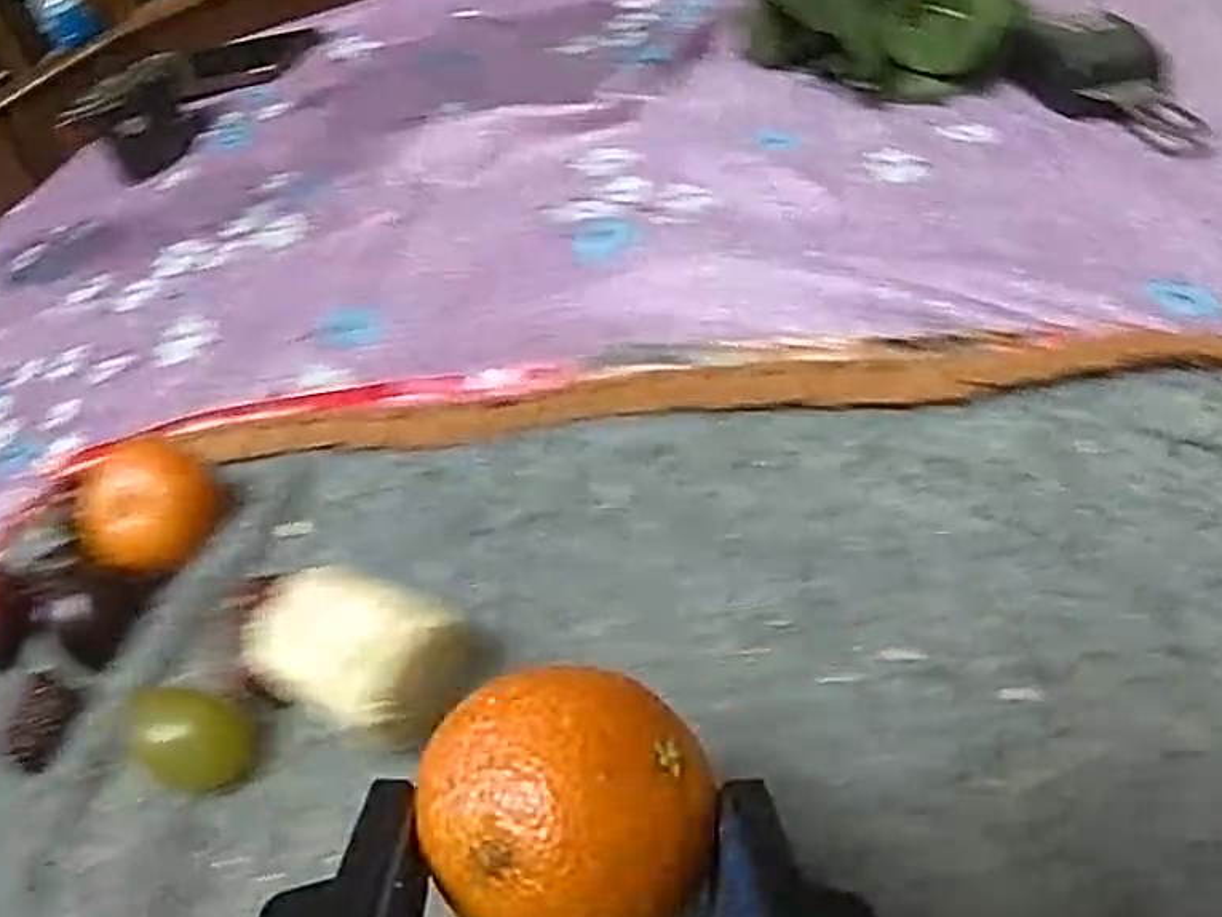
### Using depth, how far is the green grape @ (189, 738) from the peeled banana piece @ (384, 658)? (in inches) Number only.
1.9

